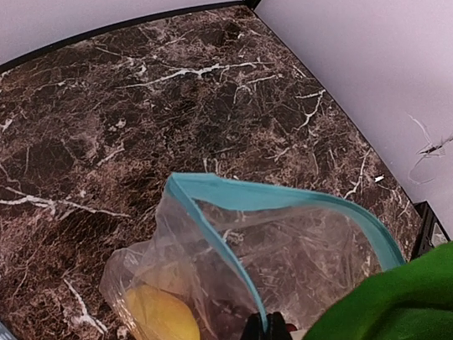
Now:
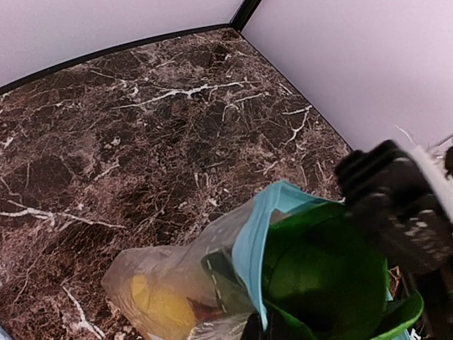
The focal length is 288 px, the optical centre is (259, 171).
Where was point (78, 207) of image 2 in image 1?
[80, 195]
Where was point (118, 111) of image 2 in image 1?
[124, 91]
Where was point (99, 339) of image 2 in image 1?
[101, 333]
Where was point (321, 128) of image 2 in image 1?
[334, 113]
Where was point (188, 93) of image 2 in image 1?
[198, 73]
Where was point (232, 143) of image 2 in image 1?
[243, 127]
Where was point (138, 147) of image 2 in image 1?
[145, 130]
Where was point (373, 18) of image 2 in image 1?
[394, 4]
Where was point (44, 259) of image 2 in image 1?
[44, 250]
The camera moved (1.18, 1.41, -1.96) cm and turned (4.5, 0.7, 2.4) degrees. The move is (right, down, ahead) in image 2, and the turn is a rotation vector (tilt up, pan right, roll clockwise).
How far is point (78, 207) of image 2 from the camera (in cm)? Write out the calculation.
In image 1: (80, 195)
Lens distortion: too large to triangulate
Depth by eye ≈ 29.8 cm
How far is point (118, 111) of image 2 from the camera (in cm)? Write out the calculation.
In image 1: (124, 91)
Lens distortion: too large to triangulate
Depth by eye ≈ 39.4 cm
